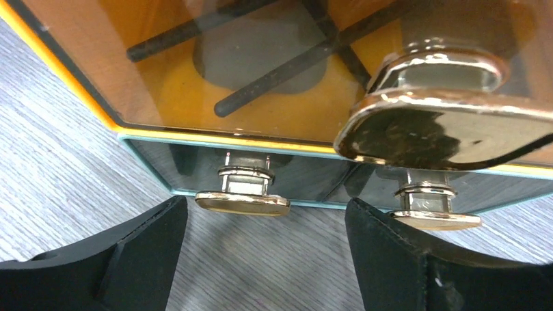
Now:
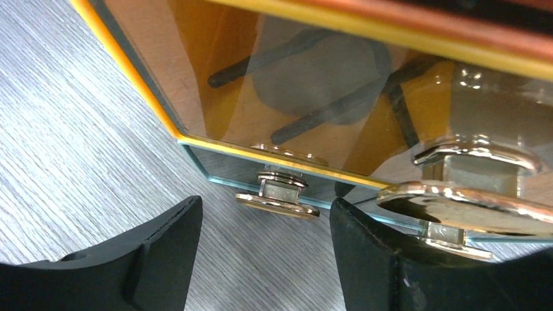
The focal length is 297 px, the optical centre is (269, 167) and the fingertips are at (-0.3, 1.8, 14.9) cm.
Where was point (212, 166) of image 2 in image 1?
[169, 171]
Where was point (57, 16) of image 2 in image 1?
[4, 48]
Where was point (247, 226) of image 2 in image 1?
[225, 235]
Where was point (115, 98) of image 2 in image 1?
[71, 121]
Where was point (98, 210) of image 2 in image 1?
[58, 242]
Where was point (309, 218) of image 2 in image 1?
[287, 213]
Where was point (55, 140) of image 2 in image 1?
[5, 172]
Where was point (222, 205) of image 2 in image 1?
[196, 216]
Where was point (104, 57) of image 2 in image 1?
[57, 82]
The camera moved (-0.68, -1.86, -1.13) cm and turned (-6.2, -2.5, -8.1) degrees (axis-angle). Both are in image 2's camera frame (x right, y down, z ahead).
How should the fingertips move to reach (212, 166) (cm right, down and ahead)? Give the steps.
Same point in image 1: (169, 171)
Lens distortion: small
With the camera's turn undone = (169, 171) rotated by (6.2, 2.5, 8.1) degrees = (185, 126)
Parallax in y = 126 − 166 = -40 px
Pixels from centre = 126 − 167 = -41 px
Depth = (focal length × move down − pixels from centre × move ahead) / parallax = (297 × (-1.86) − (-41) × (-1.13)) / (-40) = (-552.42 − 46.33) / (-40) = -598.75 / (-40) = 15.0 cm
Right of the camera = (x − centre x) × depth / focal length = (212 − 269) × 15.0 / 297 = -2.9 cm
Down from the camera = (y − centre y) × depth / focal length = (166 − 167) × 15.0 / 297 = -0.1 cm
Offset = (right, down, depth) − fingertips = (-2.9, -0.1, 15.0) − (-0.3, 1.8, 14.9) = (-2.6, -1.9, 0.1) cm
Between the fingers? maybe
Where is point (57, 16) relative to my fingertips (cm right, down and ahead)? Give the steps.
Same point in image 1: (4, 48)
Lens distortion: small
With the camera's turn undone = (4, 48) rotated by (6.2, 2.5, 8.1) degrees = (34, -23)
Parallax in y = -23 − 16 = -39 px
Pixels from centre = -23 − 167 = -190 px
Depth = (focal length × move down − pixels from centre × move ahead) / parallax = (297 × (-1.86) − (-190) × (-1.13)) / (-39) = (-552.42 − 214.7) / (-39) = -767.12 / (-39) = 19.7 cm
Right of the camera ≈ -14.3 cm
Down from the camera ≈ -10.2 cm
Offset = (right, down, depth) − fingertips = (-14.3, -10.2, 19.7) − (-0.3, 1.8, 14.9) = (-14.0, -12.0, 4.8) cm
Between the fingers? no
